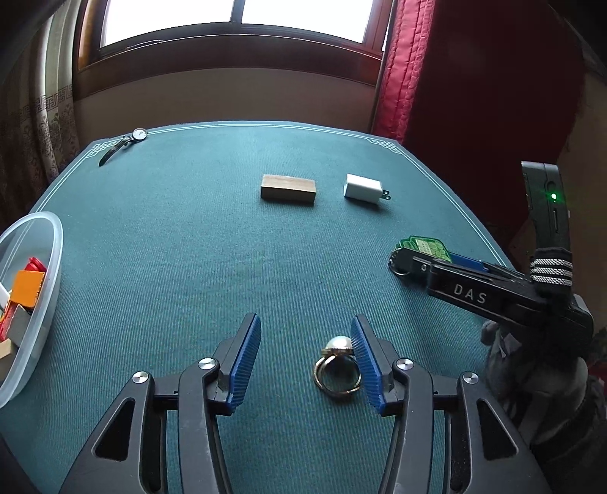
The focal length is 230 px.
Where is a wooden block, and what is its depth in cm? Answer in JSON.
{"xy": [288, 189], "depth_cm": 23.7}
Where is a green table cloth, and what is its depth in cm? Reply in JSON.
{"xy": [190, 266], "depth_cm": 16.8}
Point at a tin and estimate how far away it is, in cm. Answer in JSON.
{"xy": [425, 245], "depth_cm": 20.5}
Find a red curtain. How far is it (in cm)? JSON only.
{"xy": [402, 76], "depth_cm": 45.6}
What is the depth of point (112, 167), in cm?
25.3
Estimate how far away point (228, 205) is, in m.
0.224
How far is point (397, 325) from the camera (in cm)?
16.5
